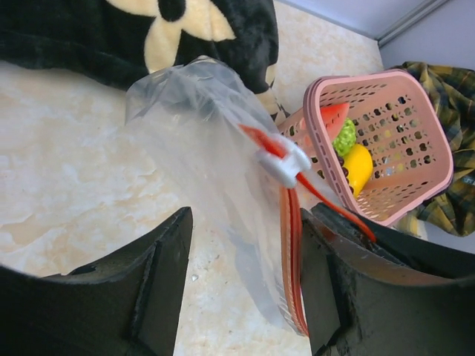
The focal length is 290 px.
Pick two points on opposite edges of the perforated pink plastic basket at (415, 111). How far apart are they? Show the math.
Actual span ≈ 19.5 cm
Edge pixels: (348, 77), (407, 211)
Span in the image = √((407 - 348)² + (211 - 77)²) = 146 px
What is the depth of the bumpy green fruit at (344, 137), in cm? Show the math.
Actual span ≈ 3.5 cm
Edge pixels: (338, 134), (355, 143)
Span in the image = √((355 - 338)² + (143 - 134)²) = 19 px
Depth = focal length · actual span / span in the image = 290 · 3.5 / 19 = 53.4 cm
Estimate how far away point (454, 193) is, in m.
0.65
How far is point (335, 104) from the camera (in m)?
0.47
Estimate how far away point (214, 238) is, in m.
0.42
